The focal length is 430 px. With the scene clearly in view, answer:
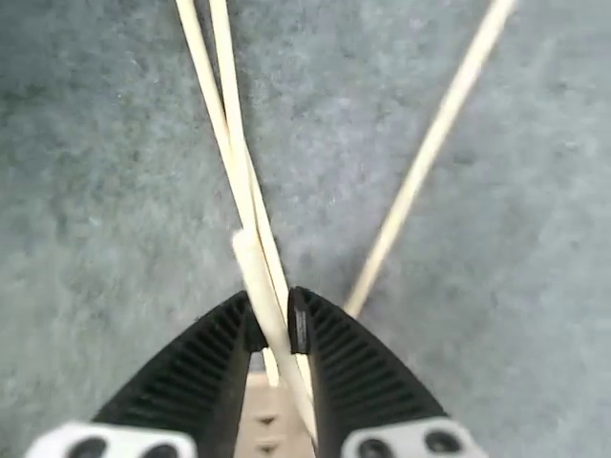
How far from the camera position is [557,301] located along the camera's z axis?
0.258 metres

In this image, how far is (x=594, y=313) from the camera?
26.6 cm

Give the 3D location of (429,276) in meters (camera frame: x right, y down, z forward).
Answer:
(0.069, 0.027, 0.236)

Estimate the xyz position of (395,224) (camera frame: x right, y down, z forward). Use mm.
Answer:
(48, -1, 222)

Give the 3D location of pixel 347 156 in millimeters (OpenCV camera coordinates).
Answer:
(22, -33, 206)

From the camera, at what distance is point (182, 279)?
0.211 metres

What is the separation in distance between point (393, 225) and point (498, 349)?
0.111 meters

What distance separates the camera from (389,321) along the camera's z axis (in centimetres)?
24.0

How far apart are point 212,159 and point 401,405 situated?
0.460 feet

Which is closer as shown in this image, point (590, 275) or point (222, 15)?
point (222, 15)

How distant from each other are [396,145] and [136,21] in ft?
0.407

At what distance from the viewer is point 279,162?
0.658 feet

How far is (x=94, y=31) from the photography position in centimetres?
17.1

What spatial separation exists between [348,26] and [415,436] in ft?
0.542

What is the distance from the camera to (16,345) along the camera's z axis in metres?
0.207

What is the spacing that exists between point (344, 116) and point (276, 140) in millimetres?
33

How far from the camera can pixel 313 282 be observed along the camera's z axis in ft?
0.737

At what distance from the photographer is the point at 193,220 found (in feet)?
0.664
